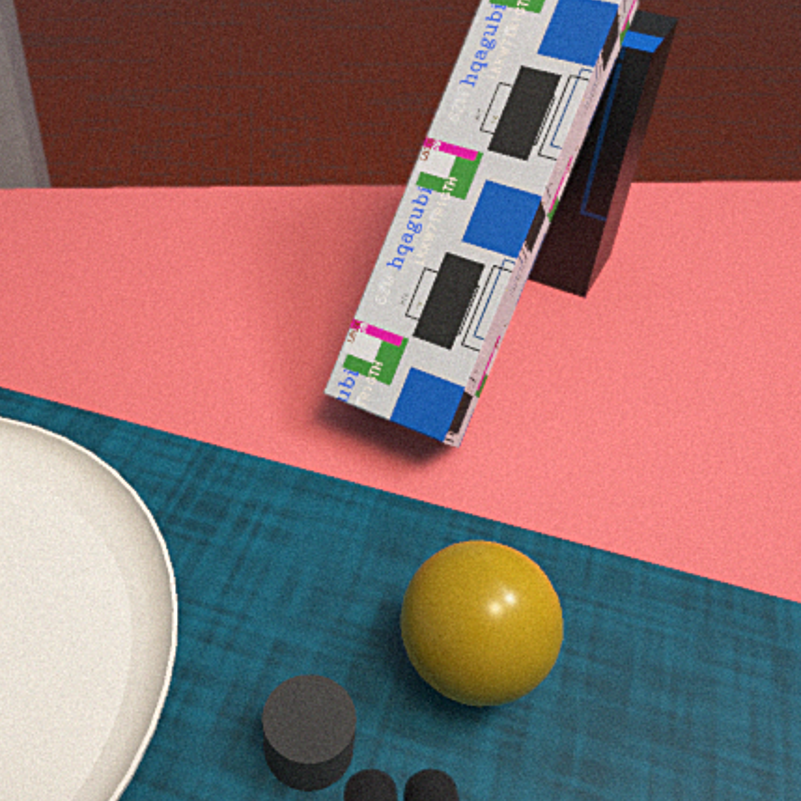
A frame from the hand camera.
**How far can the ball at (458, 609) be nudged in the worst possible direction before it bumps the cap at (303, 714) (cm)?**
1.8 centimetres

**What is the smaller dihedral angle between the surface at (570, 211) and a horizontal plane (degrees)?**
90 deg

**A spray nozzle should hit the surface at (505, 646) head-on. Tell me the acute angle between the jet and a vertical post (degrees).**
50 deg

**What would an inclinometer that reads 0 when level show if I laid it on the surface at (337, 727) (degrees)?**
0 deg

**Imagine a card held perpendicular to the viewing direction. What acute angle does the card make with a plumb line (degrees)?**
43 deg

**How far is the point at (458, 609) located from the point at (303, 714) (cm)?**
4.4 centimetres

